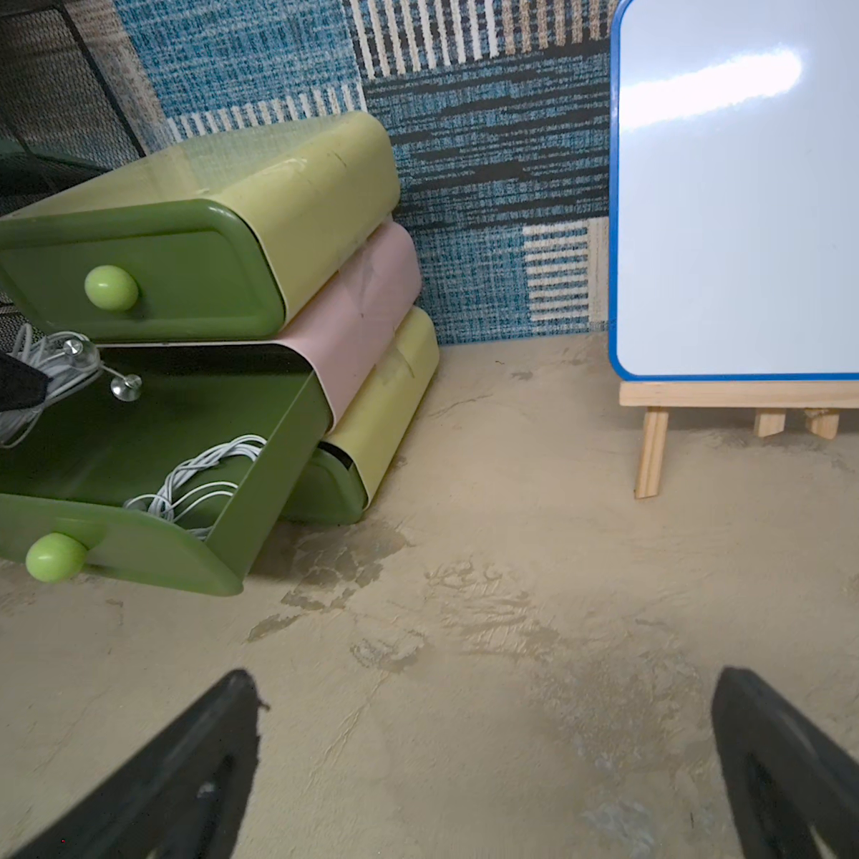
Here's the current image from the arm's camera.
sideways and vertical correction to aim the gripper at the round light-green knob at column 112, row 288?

217 millimetres left; 31 millimetres up

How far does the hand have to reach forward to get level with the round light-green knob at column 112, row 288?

about 214 millimetres

